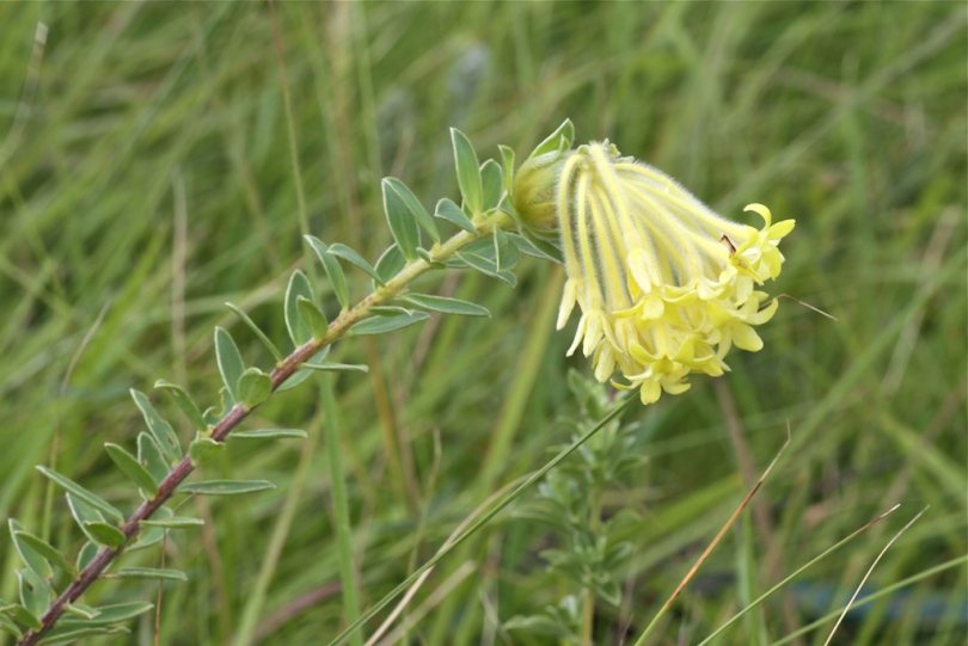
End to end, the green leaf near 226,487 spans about 1.3 centimetres.
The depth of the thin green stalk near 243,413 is 22.9 centimetres.
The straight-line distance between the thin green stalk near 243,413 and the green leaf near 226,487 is 1.1 centimetres.
